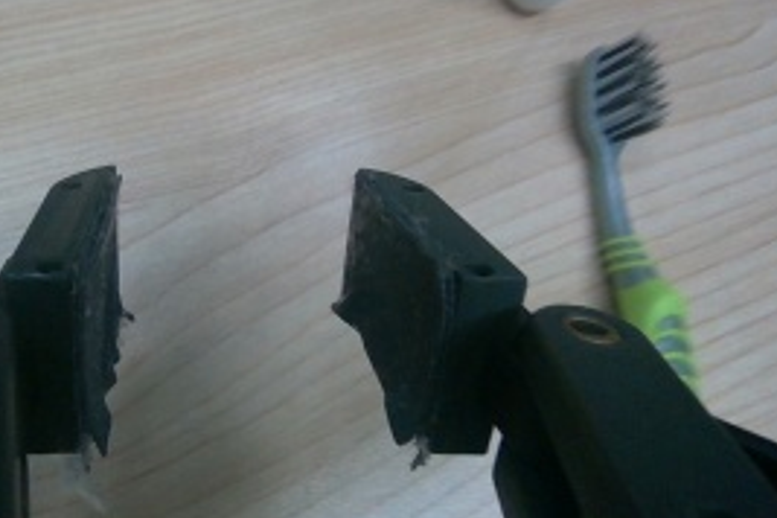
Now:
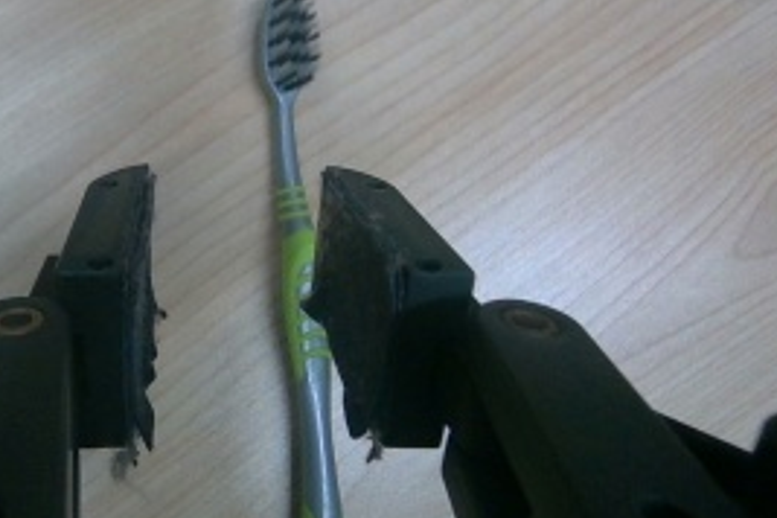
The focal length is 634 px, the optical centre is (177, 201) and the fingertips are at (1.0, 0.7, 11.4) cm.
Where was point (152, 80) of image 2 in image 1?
[459, 109]
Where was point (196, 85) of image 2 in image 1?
[504, 125]
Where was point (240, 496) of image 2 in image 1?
out of view
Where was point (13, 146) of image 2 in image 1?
[308, 140]
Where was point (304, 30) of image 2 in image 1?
[650, 78]
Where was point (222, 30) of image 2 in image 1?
[530, 82]
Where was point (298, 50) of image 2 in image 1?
[644, 95]
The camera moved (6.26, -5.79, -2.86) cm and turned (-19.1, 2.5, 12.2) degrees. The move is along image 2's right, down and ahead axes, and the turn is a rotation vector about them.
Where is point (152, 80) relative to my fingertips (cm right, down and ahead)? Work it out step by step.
In image 1: (459, 109)
Lens distortion: small
Without the rotation = (459, 109) rotated by (19.1, -2.5, -12.2) degrees = (408, -186)
Disparity in y = -186 - 80 = -266 px
Pixels from centre = -186 - 201 = -387 px
Depth = (focal length * move down - pixels from centre * move ahead) / disparity = (634 * (-5.79) - (-387) * (-2.86)) / (-266) = (-3670.86 - 1106.82) / (-266) = -4777.68 / (-266) = 18.0 cm
Right of the camera = (x - centre x) * depth / focal length = (152 - 177) * 18.0 / 634 = -0.7 cm
Down from the camera = (y - centre y) * depth / focal length = (80 - 201) * 18.0 / 634 = -3.4 cm
Offset = (right, down, depth) - fingertips = (-0.7, -3.4, 18.0) - (1.0, 0.7, 11.4) = (-1.7, -4.1, 6.6) cm
Between the fingers? no
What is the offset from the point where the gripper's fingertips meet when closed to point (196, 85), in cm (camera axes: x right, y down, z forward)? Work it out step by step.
In image 1: (504, 125)
Lens distortion: small
Without the rotation = (504, 125) rotated by (19.1, -2.5, -12.2) degrees = (458, -177)
Disparity in x = 458 - 196 = 262 px
Pixels from centre = 458 - 177 = 281 px
Depth = (focal length * move right - pixels from centre * move ahead) / disparity = (634 * 6.26 - 281 * (-2.86)) / 262 = (3968.84 - (-803.66)) / 262 = 4772.5 / 262 = 18.2 cm
Right of the camera = (x - centre x) * depth / focal length = (196 - 177) * 18.2 / 634 = 0.5 cm
Down from the camera = (y - centre y) * depth / focal length = (85 - 201) * 18.2 / 634 = -3.3 cm
Offset = (right, down, depth) - fingertips = (0.5, -3.3, 18.2) - (1.0, 0.7, 11.4) = (-0.5, -4.0, 6.8) cm
Between the fingers? no
